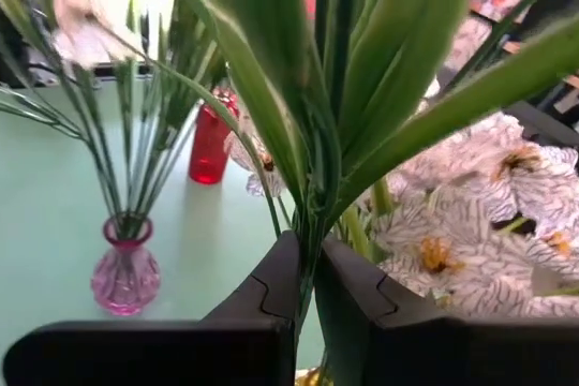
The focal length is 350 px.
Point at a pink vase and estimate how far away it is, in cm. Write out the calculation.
Position in the image: (125, 279)
Endpoints: (96, 266), (158, 268)
Size in pixels = sqrt((158 - 96)^2 + (268 - 266)^2) = 62 px
True size: about 5.4 cm
Distance from the camera = focal length * true size / size in pixels = 350 * 5.4 / 62 = 30.5 cm
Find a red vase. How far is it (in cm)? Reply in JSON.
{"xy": [209, 157], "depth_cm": 47.5}
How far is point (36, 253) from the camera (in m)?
0.352
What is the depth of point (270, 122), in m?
0.096
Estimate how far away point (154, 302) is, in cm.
35.4
